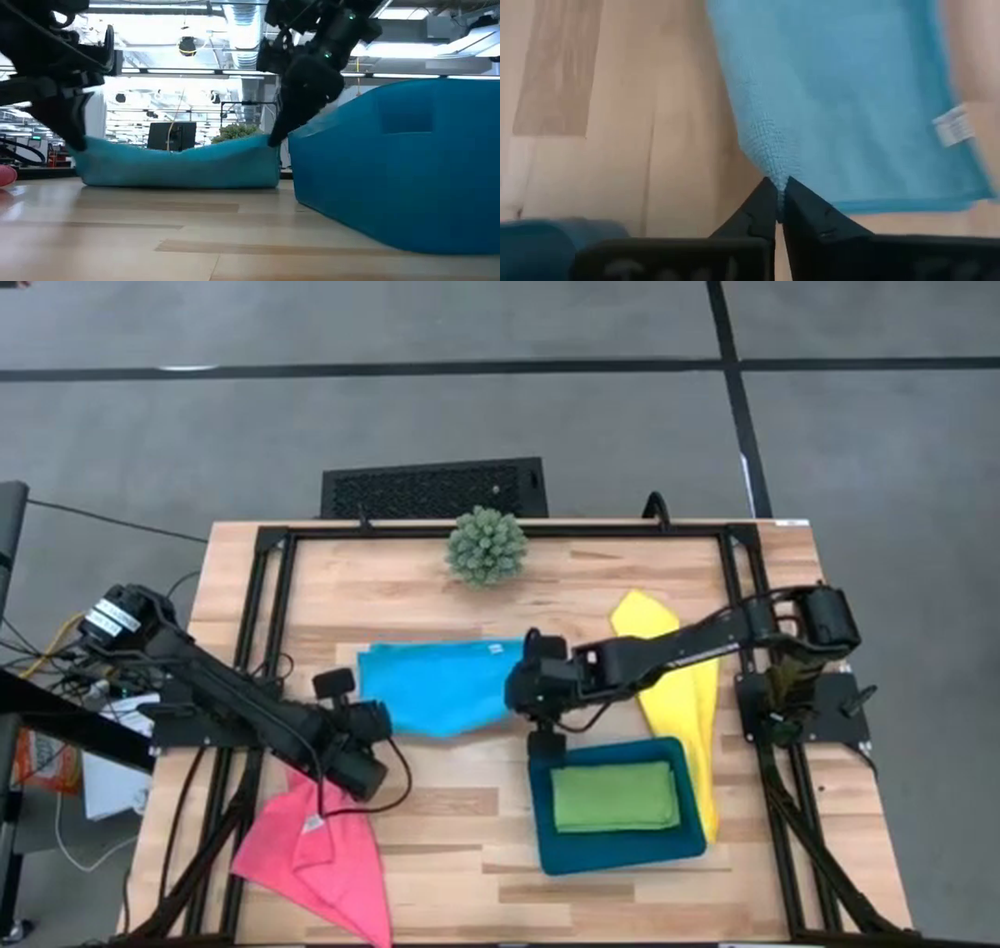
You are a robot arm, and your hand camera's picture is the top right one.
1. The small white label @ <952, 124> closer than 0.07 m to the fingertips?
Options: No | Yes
No
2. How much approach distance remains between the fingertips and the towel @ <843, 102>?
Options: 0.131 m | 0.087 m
0.087 m
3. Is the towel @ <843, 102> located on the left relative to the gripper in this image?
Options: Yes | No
No
